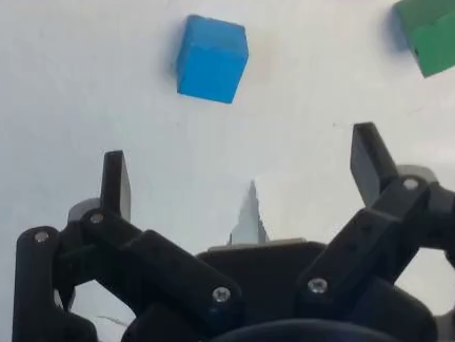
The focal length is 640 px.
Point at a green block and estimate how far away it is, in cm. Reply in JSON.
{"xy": [438, 26], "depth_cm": 50.5}
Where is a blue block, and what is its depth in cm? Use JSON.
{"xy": [213, 58], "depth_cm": 52.9}
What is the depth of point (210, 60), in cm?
53.0
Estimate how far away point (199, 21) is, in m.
0.547
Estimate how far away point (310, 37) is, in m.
0.569
